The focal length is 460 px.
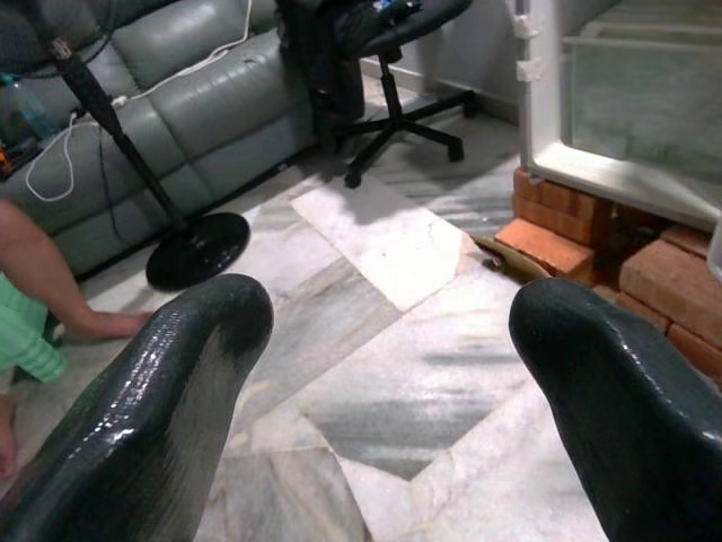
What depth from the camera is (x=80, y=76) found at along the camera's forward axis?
1105 millimetres

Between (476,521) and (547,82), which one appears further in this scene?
(547,82)

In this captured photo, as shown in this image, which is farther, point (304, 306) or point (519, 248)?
point (304, 306)

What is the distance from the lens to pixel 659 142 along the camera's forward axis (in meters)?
0.832

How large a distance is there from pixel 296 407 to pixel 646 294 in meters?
0.702

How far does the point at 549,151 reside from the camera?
96.9 centimetres

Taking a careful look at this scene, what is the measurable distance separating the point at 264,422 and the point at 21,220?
30.34 inches

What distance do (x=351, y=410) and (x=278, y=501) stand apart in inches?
8.44

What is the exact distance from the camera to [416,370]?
0.958m

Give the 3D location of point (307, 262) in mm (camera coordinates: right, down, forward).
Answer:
(-169, -27, 1336)

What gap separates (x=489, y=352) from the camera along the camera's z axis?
94.2 cm

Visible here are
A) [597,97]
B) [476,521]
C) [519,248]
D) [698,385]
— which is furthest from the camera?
[519,248]

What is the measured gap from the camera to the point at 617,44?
2.580ft

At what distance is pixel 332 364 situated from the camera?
3.392 ft

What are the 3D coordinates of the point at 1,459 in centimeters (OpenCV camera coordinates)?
(-85.1, 43.6, 107.1)

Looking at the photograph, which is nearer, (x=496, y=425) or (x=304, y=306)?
(x=496, y=425)

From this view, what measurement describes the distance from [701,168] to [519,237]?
36.8 cm

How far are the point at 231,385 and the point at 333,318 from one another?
1053 mm

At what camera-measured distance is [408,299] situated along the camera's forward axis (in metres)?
1.112

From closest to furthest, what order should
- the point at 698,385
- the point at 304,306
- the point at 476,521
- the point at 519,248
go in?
the point at 698,385, the point at 476,521, the point at 519,248, the point at 304,306

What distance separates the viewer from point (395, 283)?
1165mm

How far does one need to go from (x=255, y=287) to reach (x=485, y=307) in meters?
0.979

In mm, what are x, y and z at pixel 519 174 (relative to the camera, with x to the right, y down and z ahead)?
(348, -220, 1039)
